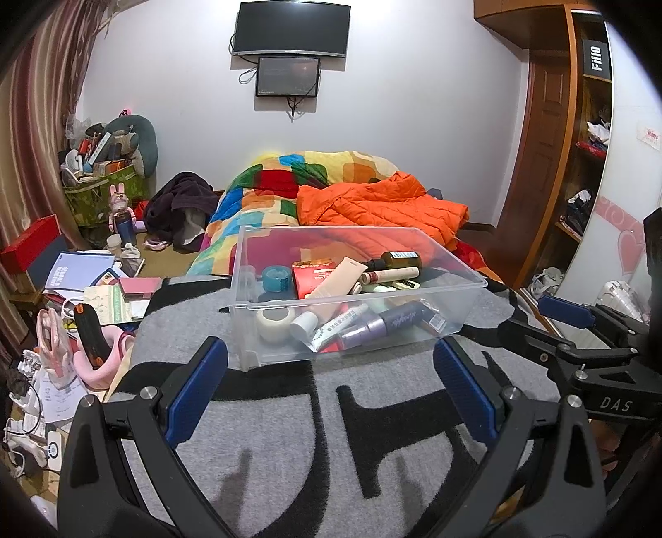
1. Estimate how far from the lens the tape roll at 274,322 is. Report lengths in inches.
7.4 in
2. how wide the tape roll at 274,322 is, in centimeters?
2.6 cm
